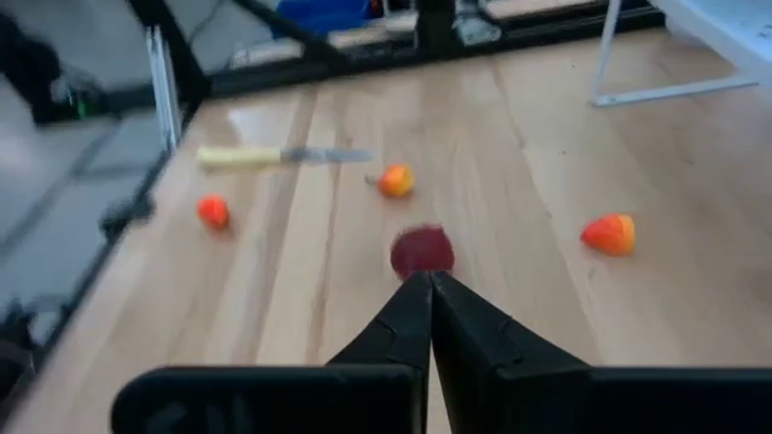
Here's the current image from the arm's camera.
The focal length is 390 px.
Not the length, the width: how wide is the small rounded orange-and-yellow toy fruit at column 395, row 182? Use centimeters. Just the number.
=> 3.5
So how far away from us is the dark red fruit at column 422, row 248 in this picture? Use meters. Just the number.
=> 0.278
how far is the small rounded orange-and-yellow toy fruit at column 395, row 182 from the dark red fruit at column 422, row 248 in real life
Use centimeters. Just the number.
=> 10.1
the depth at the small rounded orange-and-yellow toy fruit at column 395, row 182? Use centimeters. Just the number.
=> 36.0
